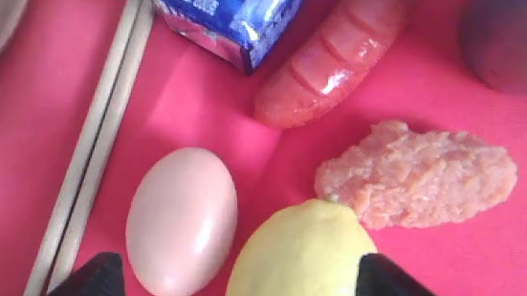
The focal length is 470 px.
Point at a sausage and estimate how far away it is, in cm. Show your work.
Position in the image: (366, 21)
Edges: (325, 19), (376, 62)
Size in pixels = √((376 - 325)² + (62 - 19)²) = 67 px
Actual size ≈ 2.6 cm
Distance from the camera = focal length × actual size / size in pixels = 470 × 2.6 / 67 = 18.2 cm
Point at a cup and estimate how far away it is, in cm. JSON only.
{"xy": [502, 30], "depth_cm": 15.7}
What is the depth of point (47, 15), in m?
0.214
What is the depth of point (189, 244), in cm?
17.0
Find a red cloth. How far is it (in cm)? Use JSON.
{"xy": [5, 135], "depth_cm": 21.1}
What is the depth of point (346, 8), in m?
0.183
